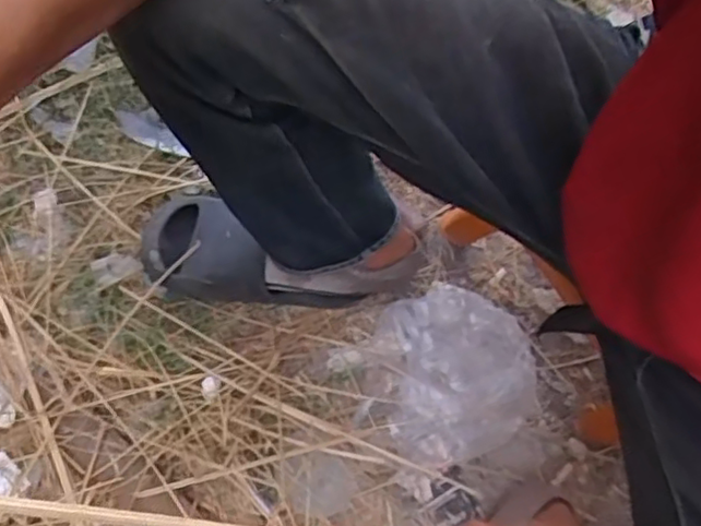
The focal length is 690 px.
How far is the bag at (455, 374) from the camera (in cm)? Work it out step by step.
Opposite edges: (441, 282), (441, 467)
True size ~ 21.2 cm
Size in the image = 467 - 282 = 185 px
Distance from the camera = focal length * true size / size in the image = 690 * 21.2 / 185 = 79.1 cm
